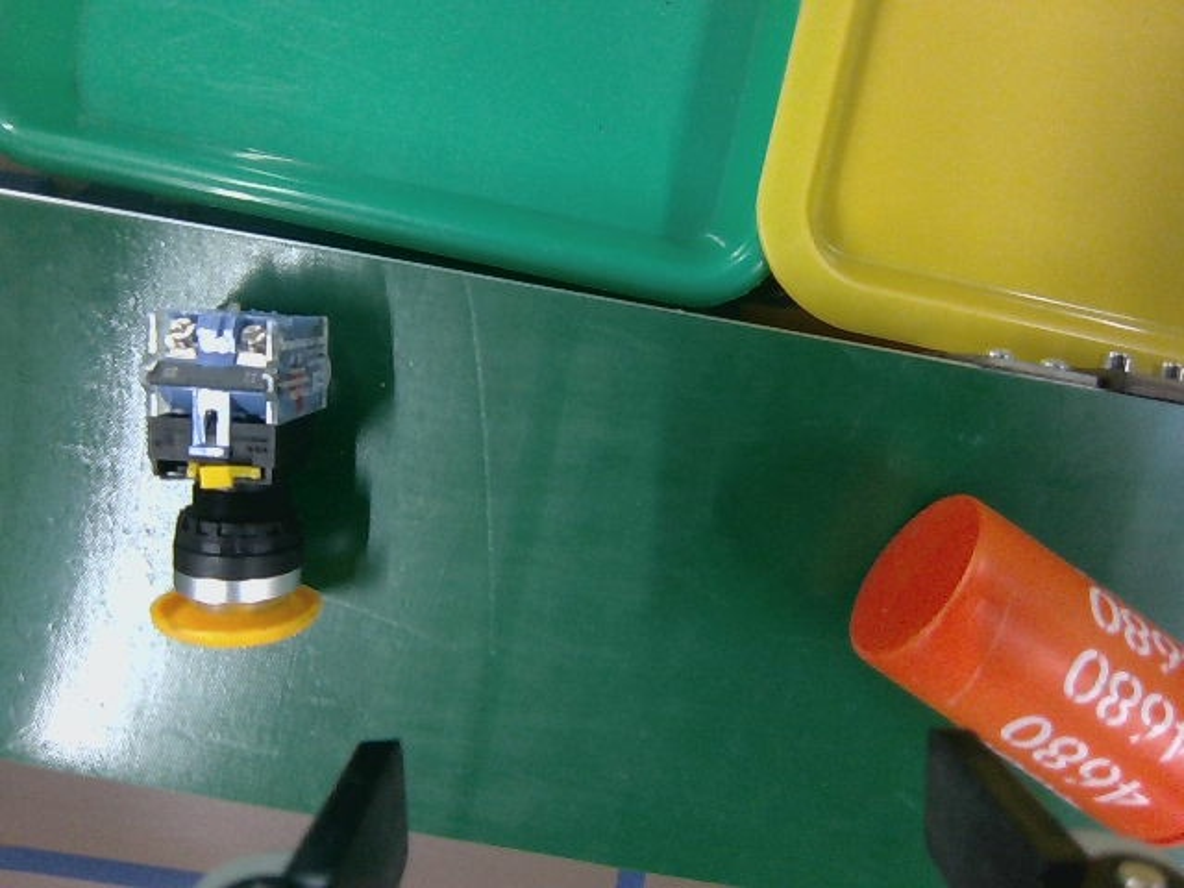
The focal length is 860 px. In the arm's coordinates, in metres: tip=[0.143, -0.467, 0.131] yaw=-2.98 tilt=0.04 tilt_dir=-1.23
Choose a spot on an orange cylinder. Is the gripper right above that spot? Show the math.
Orange cylinder: at (1036, 674)
Where the gripper would land: (644, 649)
Offset right in the picture ≈ 0.082 m
Offset up in the picture ≈ 0.005 m (as if seen from straight overhead; perspective puts the point's pixel below the landing spot)
Picture right, in the arm's axes = (cos(yaw), sin(yaw)) = (cos(-2.98), sin(-2.98)) = (-0.987, -0.161)
Picture up, in the arm's axes = (-sin(yaw), cos(yaw)) = (0.161, -0.987)
Move = offset right × picture right + offset up × picture up = 0.082 × (-0.987, -0.161) + 0.005 × (0.161, -0.987) = (-0.080, -0.018) m
New position = tip + move = (0.143, -0.467) + (-0.080, -0.018) = (0.063, -0.485) m
Length of the move = √((-0.080)² + (-0.018)²) = 0.082 m
Lined up (within 0.02 m)? 0.082 ≥ 0.02, so no
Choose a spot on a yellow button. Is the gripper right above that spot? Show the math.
Yellow button: at (224, 481)
Where the gripper would land: (644, 649)
Offset right in the picture ≈ -0.093 m
Offset up in the picture ≈ 0.049 m
Picture right, in the arm's axes = (cos(yaw), sin(yaw)) = (cos(-2.98), sin(-2.98)) = (-0.987, -0.161)
Picture up, in the arm's axes = (-sin(yaw), cos(yaw)) = (0.161, -0.987)
Move = offset right × picture right + offset up × picture up = -0.093 × (-0.987, -0.161) + 0.049 × (0.161, -0.987) = (0.100, -0.033) m
New position = tip + move = (0.143, -0.467) + (0.100, -0.033) = (0.243, -0.500) m
Length of the move = √(0.100² + (-0.033)²) = 0.105 m
Lined up (within 0.02 m)? 0.105 ≥ 0.02, so no
